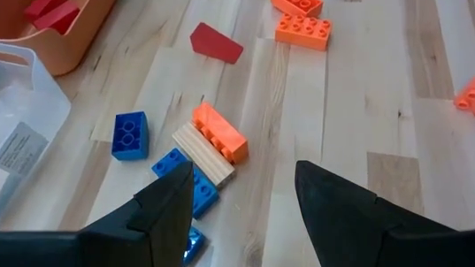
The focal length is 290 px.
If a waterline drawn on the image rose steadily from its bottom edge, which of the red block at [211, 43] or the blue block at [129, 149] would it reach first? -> The blue block
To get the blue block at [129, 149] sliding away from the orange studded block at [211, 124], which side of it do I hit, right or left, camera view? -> Right
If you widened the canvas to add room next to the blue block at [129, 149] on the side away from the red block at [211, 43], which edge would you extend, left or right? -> Left
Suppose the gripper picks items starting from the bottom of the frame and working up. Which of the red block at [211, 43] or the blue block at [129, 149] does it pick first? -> The blue block
